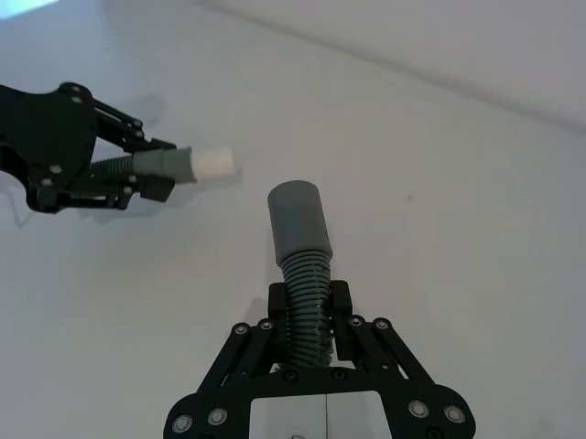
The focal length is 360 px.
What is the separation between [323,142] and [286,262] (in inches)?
5.90

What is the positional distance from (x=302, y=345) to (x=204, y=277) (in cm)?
11.3

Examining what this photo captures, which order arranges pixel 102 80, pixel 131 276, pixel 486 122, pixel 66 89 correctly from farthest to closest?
pixel 102 80 → pixel 486 122 → pixel 131 276 → pixel 66 89

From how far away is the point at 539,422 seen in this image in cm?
19.0

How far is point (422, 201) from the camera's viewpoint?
0.848ft

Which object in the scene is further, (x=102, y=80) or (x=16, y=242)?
(x=102, y=80)

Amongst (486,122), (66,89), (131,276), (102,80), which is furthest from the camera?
(102,80)

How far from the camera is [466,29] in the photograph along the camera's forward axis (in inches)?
12.75

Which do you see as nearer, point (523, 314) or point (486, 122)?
point (523, 314)

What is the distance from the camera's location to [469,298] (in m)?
0.226

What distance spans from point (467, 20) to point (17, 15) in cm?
51.3

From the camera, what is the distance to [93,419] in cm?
20.4

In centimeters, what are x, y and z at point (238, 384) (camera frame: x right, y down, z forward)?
(-1.8, 5.1, 11.1)

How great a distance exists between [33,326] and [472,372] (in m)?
0.276

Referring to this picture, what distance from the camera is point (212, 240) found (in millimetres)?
255

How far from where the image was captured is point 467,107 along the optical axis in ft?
0.987

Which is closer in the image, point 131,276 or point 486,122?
point 131,276

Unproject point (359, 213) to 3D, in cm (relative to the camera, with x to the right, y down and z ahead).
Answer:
(4.6, -0.4, 25.8)

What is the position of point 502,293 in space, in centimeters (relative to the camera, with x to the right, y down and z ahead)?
(13.2, 4.7, 22.6)

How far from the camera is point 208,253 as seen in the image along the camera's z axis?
0.251m

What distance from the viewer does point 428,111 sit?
0.300m

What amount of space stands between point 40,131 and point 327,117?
20.2cm

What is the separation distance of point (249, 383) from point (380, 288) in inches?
5.43
